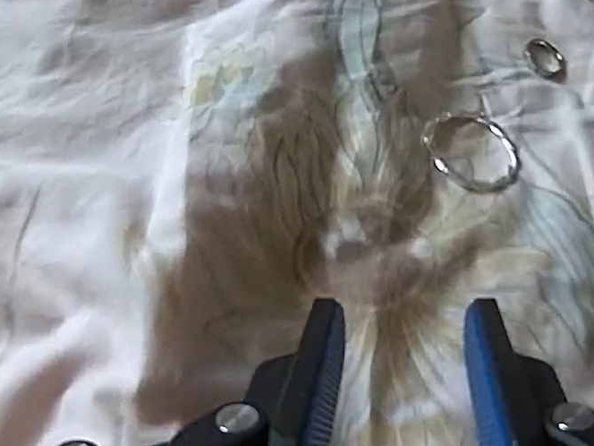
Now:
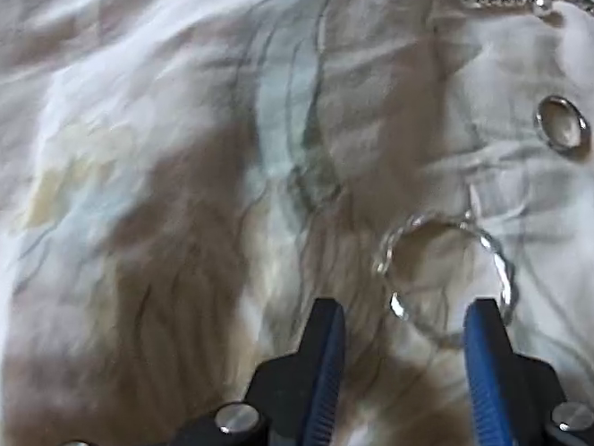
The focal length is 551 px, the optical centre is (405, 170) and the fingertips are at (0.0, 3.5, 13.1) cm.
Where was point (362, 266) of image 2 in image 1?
[414, 136]
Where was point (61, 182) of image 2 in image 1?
[214, 80]
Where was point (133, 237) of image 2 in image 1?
[271, 107]
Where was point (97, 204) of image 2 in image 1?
[244, 89]
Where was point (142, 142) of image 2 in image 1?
[271, 55]
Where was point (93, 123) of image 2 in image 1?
[232, 47]
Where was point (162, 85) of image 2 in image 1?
[278, 24]
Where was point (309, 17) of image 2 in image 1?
out of view
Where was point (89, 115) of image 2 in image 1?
[227, 44]
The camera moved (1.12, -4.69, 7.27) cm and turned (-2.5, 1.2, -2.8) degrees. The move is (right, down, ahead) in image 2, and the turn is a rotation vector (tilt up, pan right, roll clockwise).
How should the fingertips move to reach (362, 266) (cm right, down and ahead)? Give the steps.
Match in image 1: (414, 136)
Lens distortion: small
With the camera's turn undone = (414, 136) rotated by (2.5, -1.2, 2.8) degrees = (405, 112)
Disparity in y = 112 - 266 = -154 px
Pixels from centre = 112 - 170 = -58 px
Depth = (focal length * move down - pixels from centre * move ahead) / disparity = (551 * (-4.69) - (-58) * 7.27) / (-154) = (-2584.19 - (-421.66)) / (-154) = -2162.53 / (-154) = 14.0 cm
Right of the camera = (x - centre x) * depth / focal length = (362 - 405) * 14.0 / 551 = -1.1 cm
Down from the camera = (y - centre y) * depth / focal length = (266 - 170) * 14.0 / 551 = 2.4 cm
From the fingertips = (right, down, depth) - fingertips = (-1.1, 2.4, 14.0) - (0.0, 3.5, 13.1) = (-1.1, -1.1, 0.9) cm
Between the fingers? maybe
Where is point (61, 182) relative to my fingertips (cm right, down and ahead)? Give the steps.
Match in image 1: (214, 80)
Lens distortion: too large to triangulate
Depth by eye ~ 11.4 cm
Right of the camera ~ -8.3 cm
Down from the camera ~ 0.3 cm
From the fingertips = (right, down, depth) - fingertips = (-8.3, 0.3, 11.4) - (0.0, 3.5, 13.1) = (-8.3, -3.2, -1.7) cm
Between the fingers? no
